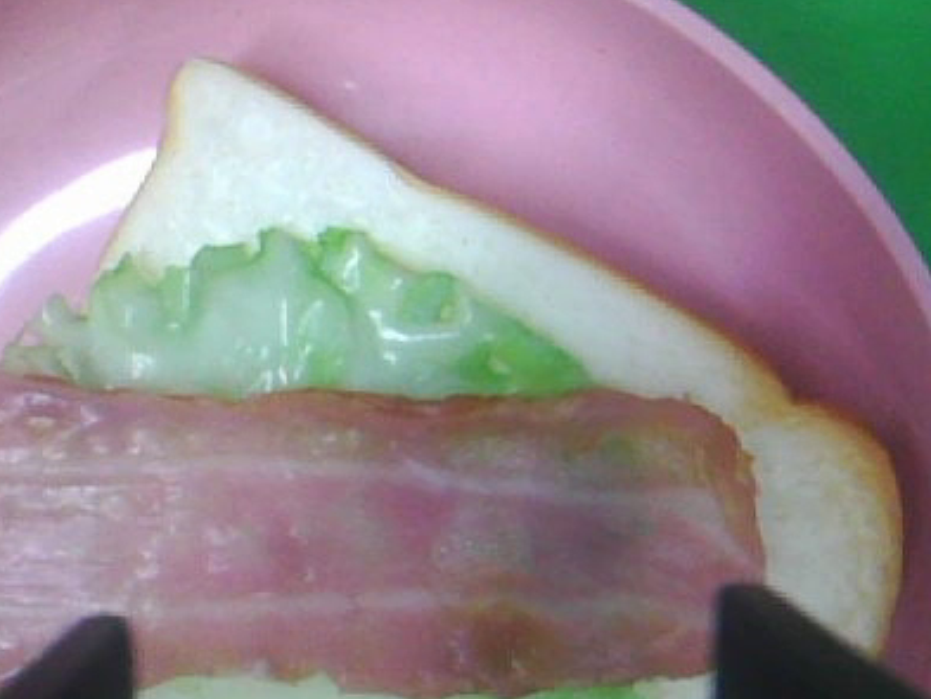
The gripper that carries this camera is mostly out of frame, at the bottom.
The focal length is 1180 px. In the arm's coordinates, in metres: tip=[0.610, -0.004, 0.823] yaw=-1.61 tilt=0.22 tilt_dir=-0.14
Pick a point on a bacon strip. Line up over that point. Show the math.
Bacon strip: at (399, 546)
Where the gripper would land: (392, 582)
Offset right in the picture ≈ 0.001 m
Offset up in the picture ≈ 0.005 m
Picture right, in the arm's axes = (cos(yaw), sin(yaw)) = (cos(-1.61), sin(-1.61)) = (-0.039, -0.999)
Picture up, in the arm's axes = (-sin(yaw), cos(yaw)) = (0.999, -0.039)
Move = offset right · picture right + offset up · picture up = 0.001 · (-0.039, -0.999) + 0.005 · (0.999, -0.039) = (0.005, -0.001) m
New position = tip + move = (0.610, -0.004) + (0.005, -0.001) = (0.615, -0.005) m
Length of the move = √(0.005² + (-0.001)²) = 0.005 m
Lined up before the move (within 0.02 m)? 0.005 < 0.02, so yes
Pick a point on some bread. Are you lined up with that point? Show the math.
Bread: at (247, 162)
Where the gripper would land: (392, 582)
Offset right in the picture ≈ -0.021 m
Offset up in the picture ≈ 0.054 m
Picture right, in the arm's axes = (cos(yaw), sin(yaw)) = (cos(-1.61), sin(-1.61)) = (-0.039, -0.999)
Picture up, in the arm's axes = (-sin(yaw), cos(yaw)) = (0.999, -0.039)
Move = offset right · picture right + offset up · picture up = -0.021 · (-0.039, -0.999) + 0.054 · (0.999, -0.039) = (0.055, 0.019) m
New position = tip + move = (0.610, -0.004) + (0.055, 0.019) = (0.665, 0.015) m
Length of the move = √(0.055² + 0.019²) = 0.058 m
Lined up (within 0.02 m)? 0.058 ≥ 0.02, so no
